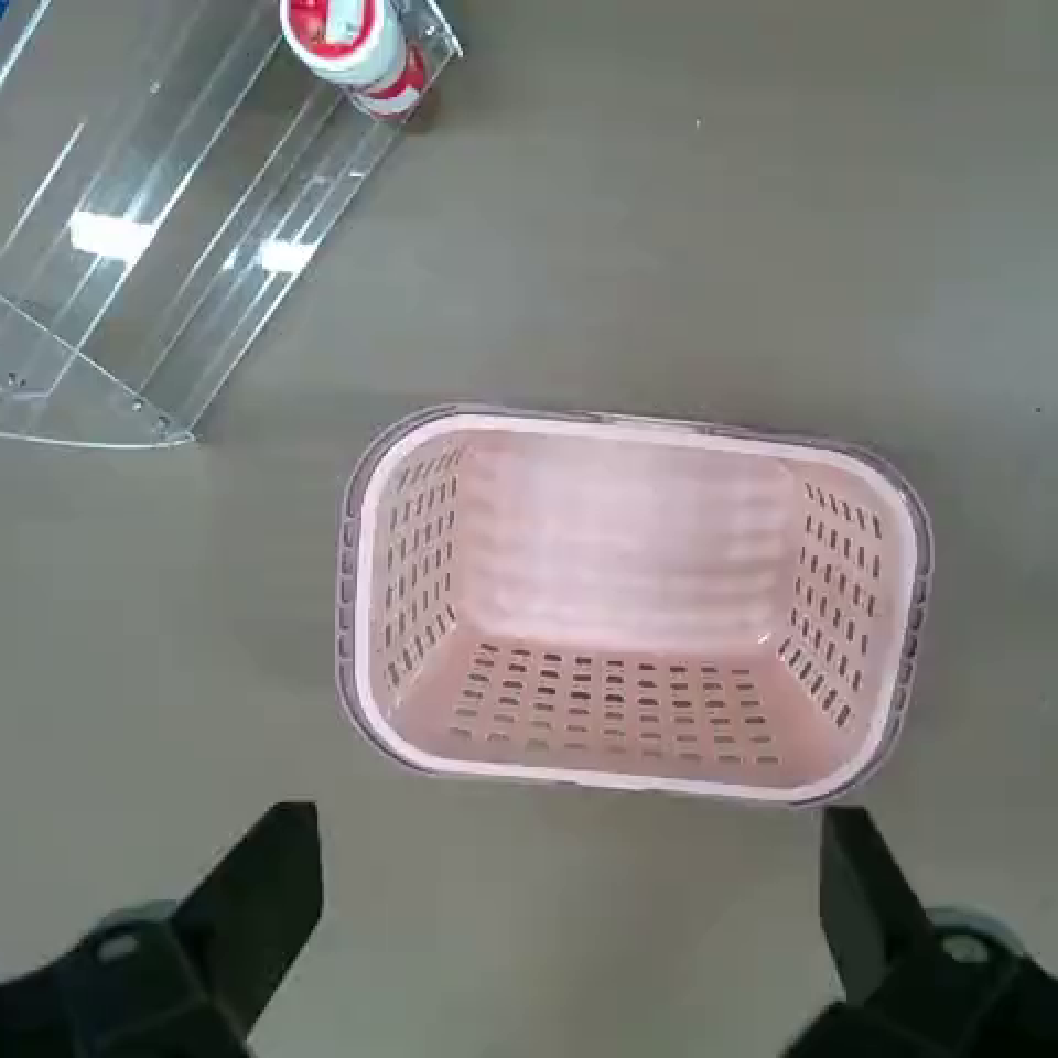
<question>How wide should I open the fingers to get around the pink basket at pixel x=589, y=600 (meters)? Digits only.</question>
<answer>0.198</answer>
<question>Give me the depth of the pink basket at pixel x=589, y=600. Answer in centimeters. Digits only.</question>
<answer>61.3</answer>
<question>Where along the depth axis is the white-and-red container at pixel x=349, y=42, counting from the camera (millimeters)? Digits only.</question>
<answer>427</answer>
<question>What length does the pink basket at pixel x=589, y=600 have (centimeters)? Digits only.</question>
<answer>29.6</answer>
